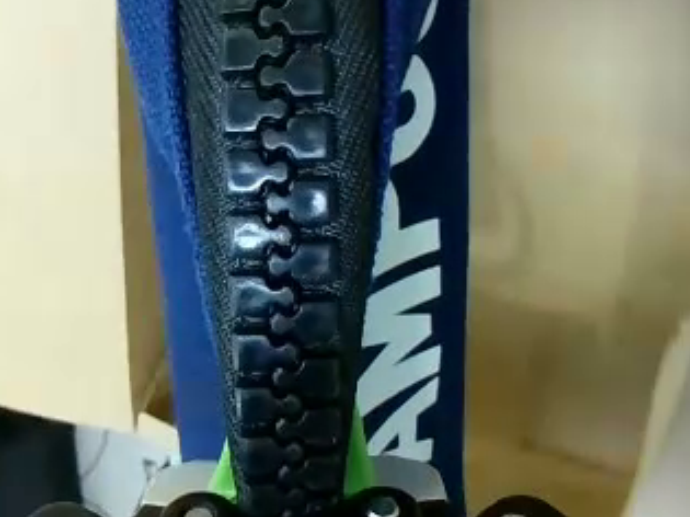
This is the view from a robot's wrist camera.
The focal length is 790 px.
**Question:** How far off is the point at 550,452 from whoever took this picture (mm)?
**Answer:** 310 mm

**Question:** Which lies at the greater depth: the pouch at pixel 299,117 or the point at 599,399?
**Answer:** the point at 599,399

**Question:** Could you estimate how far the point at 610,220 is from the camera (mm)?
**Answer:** 273 mm

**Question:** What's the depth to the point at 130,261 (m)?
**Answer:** 0.274 m

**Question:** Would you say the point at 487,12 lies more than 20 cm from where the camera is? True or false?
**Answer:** true

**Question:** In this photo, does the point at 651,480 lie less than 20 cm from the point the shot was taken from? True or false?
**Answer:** false

